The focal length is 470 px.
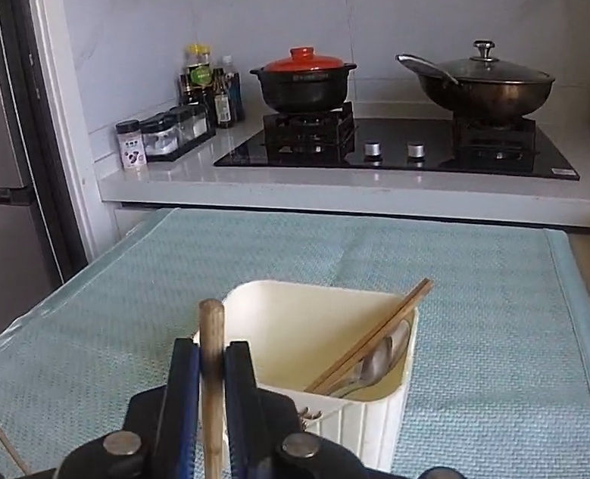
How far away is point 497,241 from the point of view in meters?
0.696

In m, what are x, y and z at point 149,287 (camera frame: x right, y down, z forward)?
(-0.212, 0.071, 0.660)

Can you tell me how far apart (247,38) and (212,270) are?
2.895 feet

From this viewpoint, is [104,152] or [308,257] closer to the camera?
[308,257]

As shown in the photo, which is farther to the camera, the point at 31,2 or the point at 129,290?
the point at 31,2

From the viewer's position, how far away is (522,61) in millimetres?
1099

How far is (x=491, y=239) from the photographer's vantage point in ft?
2.302

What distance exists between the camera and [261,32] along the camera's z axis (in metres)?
1.275

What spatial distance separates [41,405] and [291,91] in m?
0.813

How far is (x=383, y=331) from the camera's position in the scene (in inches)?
14.44

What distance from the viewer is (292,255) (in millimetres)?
718

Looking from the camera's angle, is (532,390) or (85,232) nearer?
(532,390)

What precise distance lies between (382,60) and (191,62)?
1.820 feet

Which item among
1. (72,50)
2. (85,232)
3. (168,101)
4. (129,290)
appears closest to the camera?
(129,290)

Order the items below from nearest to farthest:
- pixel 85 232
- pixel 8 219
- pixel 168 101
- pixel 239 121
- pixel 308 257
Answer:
pixel 308 257, pixel 85 232, pixel 8 219, pixel 168 101, pixel 239 121

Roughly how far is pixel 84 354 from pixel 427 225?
0.559m

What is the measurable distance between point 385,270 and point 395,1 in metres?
0.846

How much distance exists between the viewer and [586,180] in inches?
29.69

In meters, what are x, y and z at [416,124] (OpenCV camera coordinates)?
(0.325, -0.293, 1.161)

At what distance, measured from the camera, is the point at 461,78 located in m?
0.820

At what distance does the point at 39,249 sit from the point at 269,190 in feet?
2.048

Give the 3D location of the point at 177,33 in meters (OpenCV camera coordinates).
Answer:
(-0.322, -0.598, 1.223)

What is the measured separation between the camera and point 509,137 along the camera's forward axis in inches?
35.10
